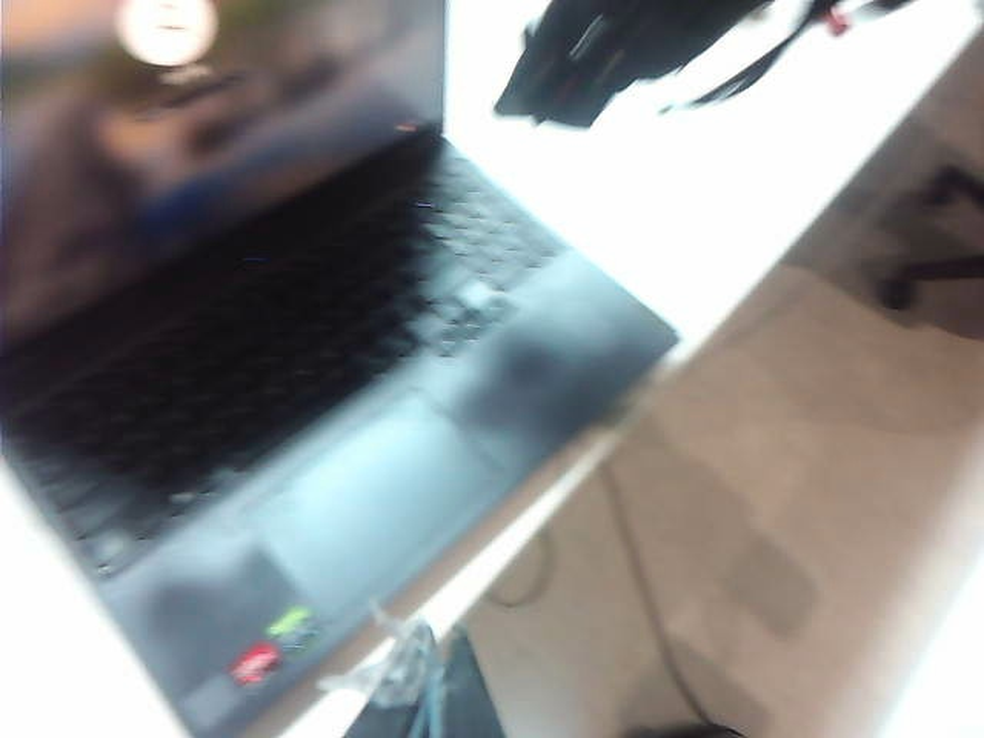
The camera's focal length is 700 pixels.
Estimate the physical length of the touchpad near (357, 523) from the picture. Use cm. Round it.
About 12 cm
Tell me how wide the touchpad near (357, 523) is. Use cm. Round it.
About 9 cm
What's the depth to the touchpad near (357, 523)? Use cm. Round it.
About 38 cm
